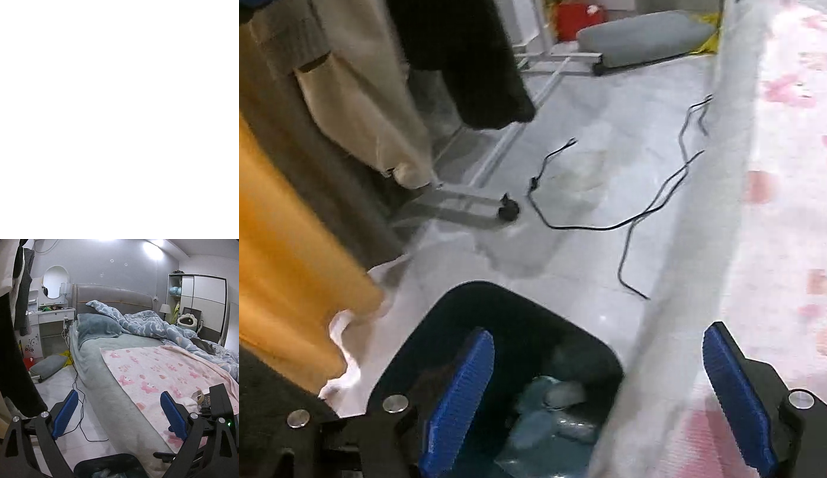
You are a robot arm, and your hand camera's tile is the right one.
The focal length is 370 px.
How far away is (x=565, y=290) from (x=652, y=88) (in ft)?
2.347

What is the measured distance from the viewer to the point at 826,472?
0.134 ft

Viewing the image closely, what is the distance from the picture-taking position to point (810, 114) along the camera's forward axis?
20.3 cm

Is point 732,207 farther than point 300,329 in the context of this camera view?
No

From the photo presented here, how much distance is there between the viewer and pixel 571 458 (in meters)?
0.472

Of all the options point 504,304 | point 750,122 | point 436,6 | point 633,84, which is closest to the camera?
point 750,122

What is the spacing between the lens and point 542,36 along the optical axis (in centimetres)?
113.1

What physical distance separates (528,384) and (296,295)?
0.507 m

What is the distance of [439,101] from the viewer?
2.447 ft

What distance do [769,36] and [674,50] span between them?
0.918 meters

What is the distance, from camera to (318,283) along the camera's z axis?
24.89 inches

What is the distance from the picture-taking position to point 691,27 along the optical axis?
1059 millimetres

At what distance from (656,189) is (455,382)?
74.5 cm

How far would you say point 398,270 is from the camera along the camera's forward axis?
32.06 inches

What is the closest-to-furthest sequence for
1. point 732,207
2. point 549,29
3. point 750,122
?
point 732,207, point 750,122, point 549,29

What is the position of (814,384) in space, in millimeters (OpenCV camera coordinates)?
(110, 61, 105)

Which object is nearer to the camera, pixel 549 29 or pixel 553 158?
pixel 553 158

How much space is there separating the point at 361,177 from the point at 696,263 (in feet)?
2.256

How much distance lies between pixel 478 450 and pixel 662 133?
82.0cm

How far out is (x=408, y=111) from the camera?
19.40 inches

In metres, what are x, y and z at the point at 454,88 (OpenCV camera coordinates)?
(-0.131, -0.235, 0.533)

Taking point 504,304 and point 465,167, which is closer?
point 504,304

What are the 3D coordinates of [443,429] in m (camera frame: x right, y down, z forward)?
(-0.022, 0.043, 0.075)
